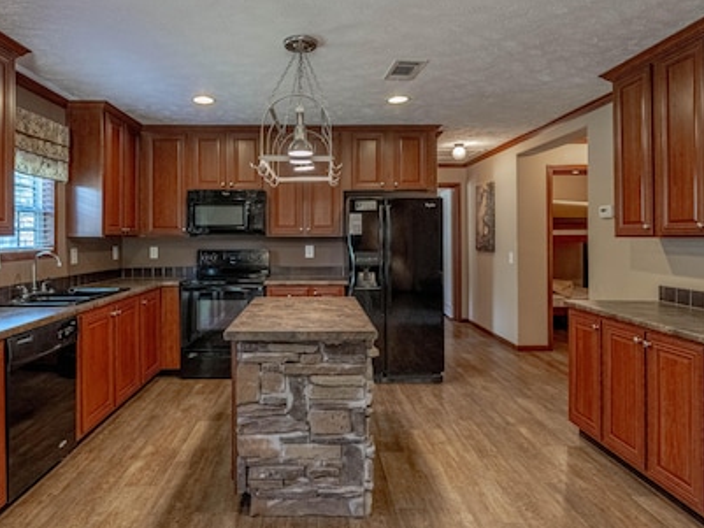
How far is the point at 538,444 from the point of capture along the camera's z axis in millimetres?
3308

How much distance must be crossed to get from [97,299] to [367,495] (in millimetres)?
2154

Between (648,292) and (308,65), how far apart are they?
2.71 m

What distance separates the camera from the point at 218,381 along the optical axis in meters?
4.52

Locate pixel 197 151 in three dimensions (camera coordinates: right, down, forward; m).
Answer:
(-1.53, -1.11, 4.82)

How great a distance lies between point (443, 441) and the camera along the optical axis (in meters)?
3.33

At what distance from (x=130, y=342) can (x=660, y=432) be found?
3448 millimetres

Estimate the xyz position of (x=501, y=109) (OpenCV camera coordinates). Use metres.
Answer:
(1.24, -1.31, 4.31)

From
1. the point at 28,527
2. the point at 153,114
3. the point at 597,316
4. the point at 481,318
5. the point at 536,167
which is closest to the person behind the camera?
the point at 28,527

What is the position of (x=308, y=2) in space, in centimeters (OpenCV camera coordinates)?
(-21, -121, 226)

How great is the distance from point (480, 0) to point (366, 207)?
8.02ft

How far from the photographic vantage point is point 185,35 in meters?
2.58

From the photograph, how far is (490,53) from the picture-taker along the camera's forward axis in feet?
9.80

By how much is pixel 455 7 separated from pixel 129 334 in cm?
317

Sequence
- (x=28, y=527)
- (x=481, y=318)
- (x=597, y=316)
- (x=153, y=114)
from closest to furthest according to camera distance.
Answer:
(x=28, y=527) → (x=597, y=316) → (x=153, y=114) → (x=481, y=318)

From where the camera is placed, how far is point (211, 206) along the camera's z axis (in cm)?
477

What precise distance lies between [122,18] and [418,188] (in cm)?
322

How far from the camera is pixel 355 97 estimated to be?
12.6 feet

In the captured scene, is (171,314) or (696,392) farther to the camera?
(171,314)

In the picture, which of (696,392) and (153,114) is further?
(153,114)

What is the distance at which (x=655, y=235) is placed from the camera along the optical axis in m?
3.12

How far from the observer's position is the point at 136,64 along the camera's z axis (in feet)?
9.79

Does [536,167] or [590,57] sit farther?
[536,167]
